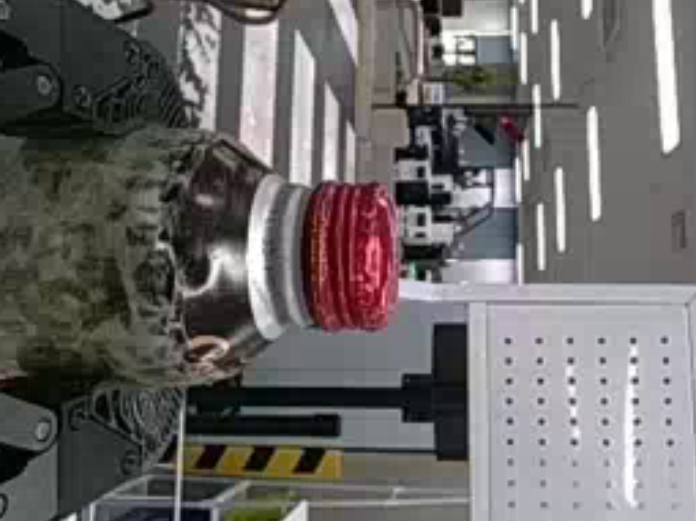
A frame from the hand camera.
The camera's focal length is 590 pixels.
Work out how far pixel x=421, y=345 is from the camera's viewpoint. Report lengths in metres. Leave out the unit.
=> 2.16
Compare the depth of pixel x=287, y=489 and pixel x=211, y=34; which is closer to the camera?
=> pixel x=287, y=489
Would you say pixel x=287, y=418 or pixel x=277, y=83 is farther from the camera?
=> pixel x=277, y=83
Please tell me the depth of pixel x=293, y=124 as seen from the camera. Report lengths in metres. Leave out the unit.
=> 4.40
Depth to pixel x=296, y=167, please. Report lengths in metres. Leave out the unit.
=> 4.43
